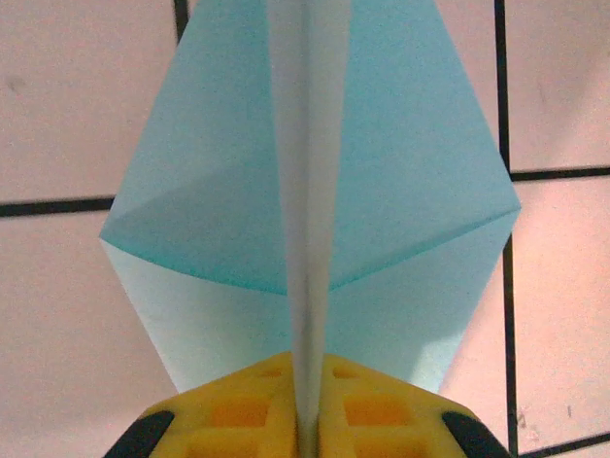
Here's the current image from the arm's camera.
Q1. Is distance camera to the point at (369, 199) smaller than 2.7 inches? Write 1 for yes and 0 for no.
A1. 0

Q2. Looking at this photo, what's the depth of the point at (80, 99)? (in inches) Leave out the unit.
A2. 4

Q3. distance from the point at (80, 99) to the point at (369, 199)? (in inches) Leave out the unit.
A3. 3

